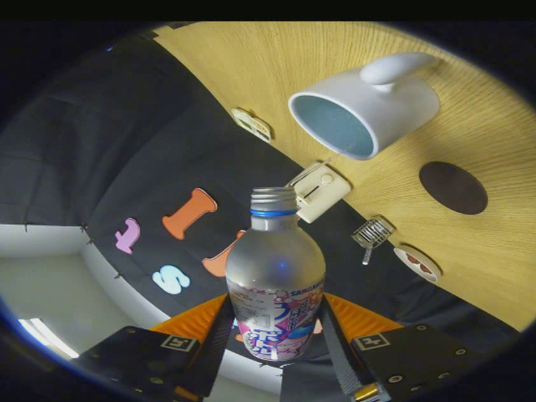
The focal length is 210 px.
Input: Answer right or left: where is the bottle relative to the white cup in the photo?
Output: left
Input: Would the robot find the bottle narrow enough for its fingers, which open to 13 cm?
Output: yes
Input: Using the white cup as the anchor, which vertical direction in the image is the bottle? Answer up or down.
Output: down
